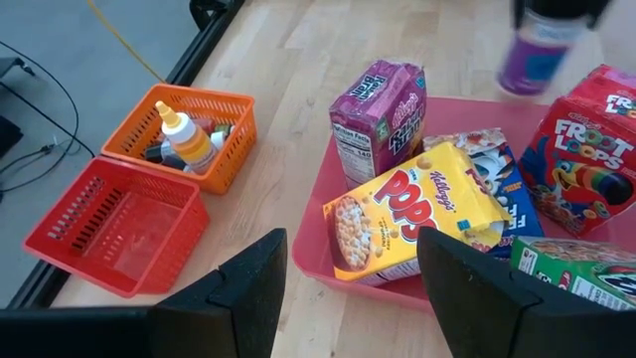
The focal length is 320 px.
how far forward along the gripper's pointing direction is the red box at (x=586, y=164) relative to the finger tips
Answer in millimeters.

116

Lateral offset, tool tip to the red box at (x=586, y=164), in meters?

right: 0.174

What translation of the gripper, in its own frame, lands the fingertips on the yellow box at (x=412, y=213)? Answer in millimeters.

right: 56, down: 45 and forward: 115

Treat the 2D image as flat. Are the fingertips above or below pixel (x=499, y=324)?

above

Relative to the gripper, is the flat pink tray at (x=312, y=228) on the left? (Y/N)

Y

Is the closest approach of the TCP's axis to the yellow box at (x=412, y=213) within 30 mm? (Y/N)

N

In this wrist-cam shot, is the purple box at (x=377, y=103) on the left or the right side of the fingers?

right

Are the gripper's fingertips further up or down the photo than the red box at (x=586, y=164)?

down

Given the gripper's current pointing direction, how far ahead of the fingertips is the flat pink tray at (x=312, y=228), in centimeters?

14.7

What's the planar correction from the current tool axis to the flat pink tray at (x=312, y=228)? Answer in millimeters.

left: 18 and down: 74

